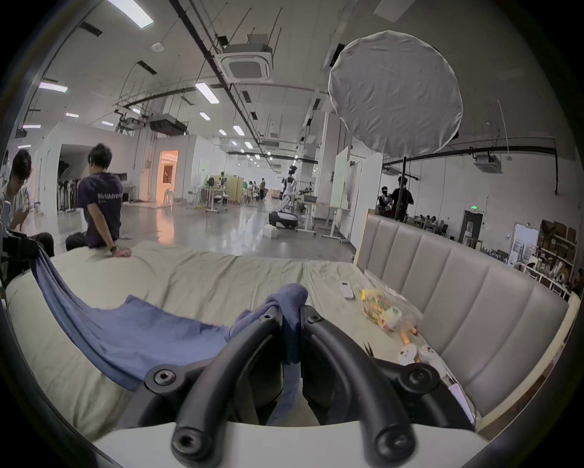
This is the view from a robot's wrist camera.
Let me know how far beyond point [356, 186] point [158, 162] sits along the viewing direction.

around 2.12 m

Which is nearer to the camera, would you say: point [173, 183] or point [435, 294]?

point [435, 294]

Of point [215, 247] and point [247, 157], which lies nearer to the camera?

point [215, 247]

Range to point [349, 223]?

around 3.64 m

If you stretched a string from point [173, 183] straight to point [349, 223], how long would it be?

around 6.85 m

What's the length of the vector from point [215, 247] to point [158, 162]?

around 6.39 m

